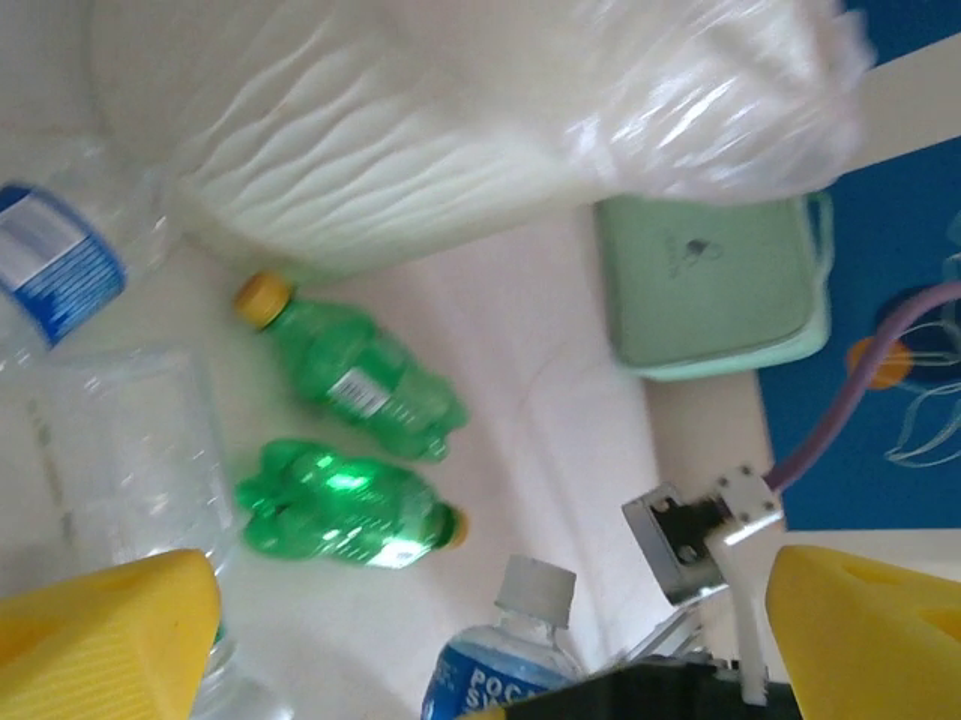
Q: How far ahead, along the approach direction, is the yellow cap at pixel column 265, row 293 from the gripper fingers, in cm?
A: ~22.3 cm.
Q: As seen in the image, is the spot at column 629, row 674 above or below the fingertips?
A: Below.
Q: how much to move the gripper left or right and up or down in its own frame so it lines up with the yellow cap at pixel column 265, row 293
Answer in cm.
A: 11.6 cm to the left, 3.0 cm down.
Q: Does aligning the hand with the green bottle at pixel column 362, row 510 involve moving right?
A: Nope.
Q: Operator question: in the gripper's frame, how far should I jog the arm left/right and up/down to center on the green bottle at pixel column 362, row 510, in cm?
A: 6.7 cm to the left, 13.9 cm down.
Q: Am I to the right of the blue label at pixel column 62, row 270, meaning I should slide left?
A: Yep.
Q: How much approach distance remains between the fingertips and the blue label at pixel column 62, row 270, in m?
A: ~0.146 m.
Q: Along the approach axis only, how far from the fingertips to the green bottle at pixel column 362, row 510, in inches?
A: ~7.1 in.
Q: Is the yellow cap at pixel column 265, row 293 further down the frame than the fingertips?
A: Nope.
